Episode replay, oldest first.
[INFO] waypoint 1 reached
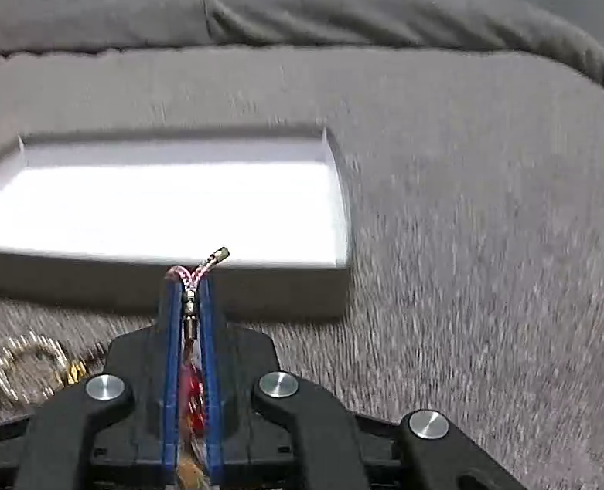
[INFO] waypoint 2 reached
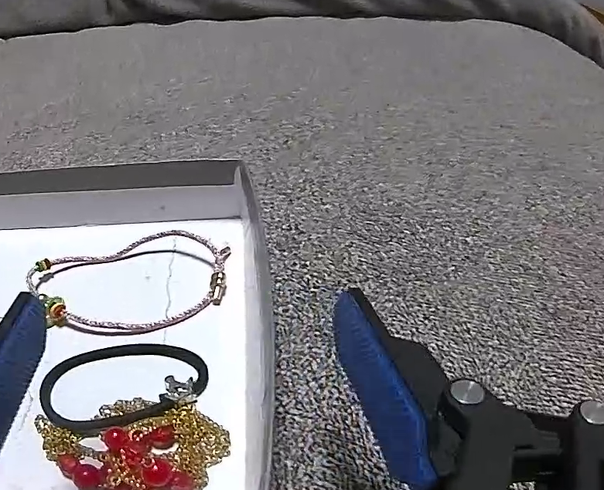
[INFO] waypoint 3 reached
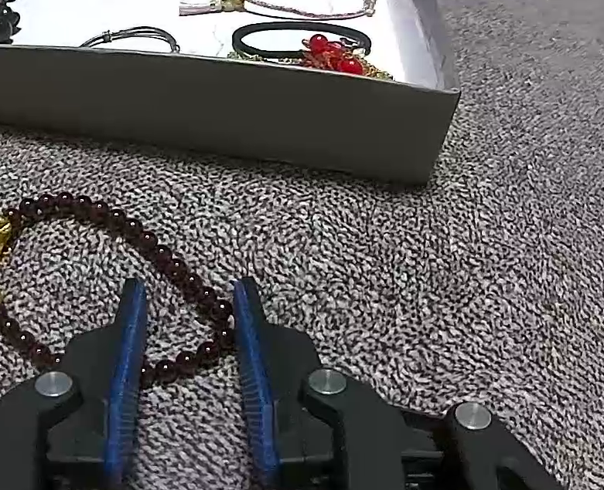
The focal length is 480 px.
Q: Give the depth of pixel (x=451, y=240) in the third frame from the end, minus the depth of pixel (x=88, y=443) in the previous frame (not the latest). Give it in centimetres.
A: 16.2 centimeters
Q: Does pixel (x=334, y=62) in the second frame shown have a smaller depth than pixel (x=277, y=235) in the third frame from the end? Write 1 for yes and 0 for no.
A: 0
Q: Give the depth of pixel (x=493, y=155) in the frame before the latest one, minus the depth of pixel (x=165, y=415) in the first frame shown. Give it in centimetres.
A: 23.1 centimeters
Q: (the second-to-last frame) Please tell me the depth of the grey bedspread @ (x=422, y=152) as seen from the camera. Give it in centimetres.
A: about 31.2 centimeters
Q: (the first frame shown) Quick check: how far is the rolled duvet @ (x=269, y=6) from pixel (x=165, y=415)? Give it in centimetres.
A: about 81.7 centimeters
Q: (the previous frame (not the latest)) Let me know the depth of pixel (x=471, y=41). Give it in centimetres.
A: about 51.5 centimeters
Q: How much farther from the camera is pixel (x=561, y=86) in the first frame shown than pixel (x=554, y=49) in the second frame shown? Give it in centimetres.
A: 8.0 centimeters
